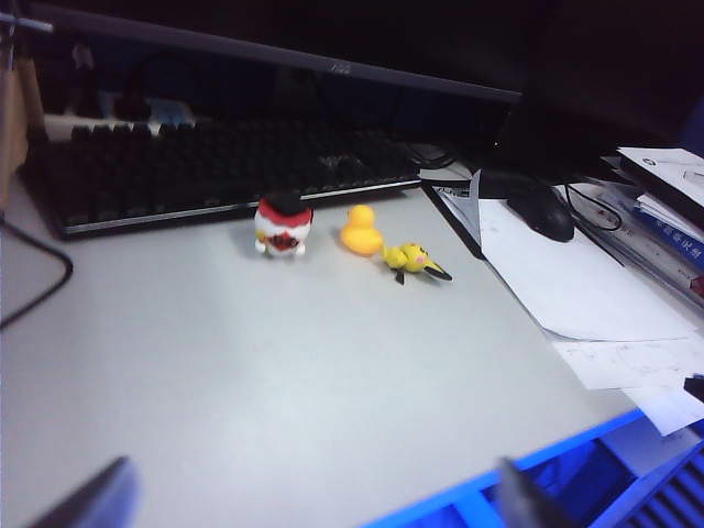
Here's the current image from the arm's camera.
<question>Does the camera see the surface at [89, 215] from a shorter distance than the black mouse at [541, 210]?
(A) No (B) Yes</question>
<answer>B</answer>
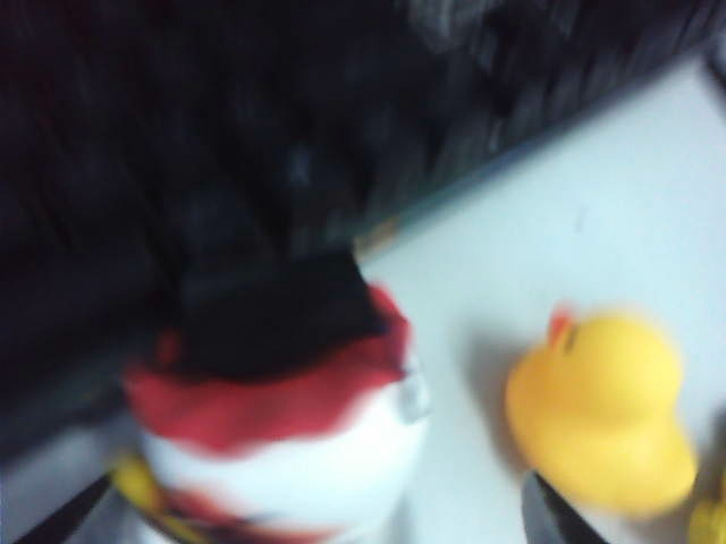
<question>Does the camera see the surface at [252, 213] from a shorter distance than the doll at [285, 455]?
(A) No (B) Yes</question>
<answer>A</answer>
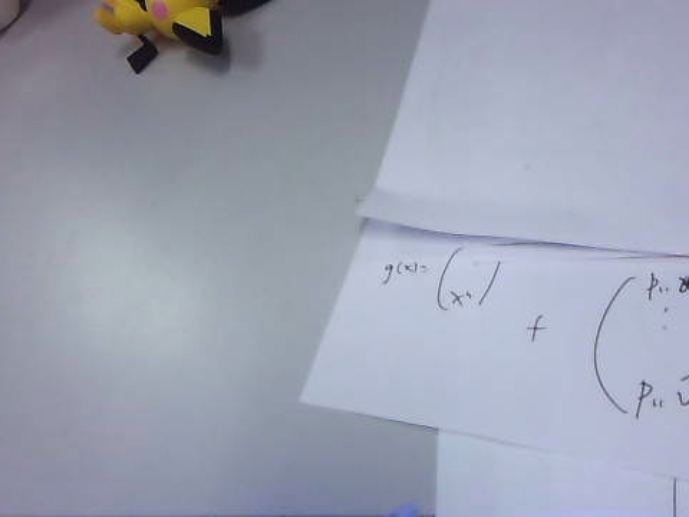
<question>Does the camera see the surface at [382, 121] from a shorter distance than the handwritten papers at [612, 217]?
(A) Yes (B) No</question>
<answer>B</answer>
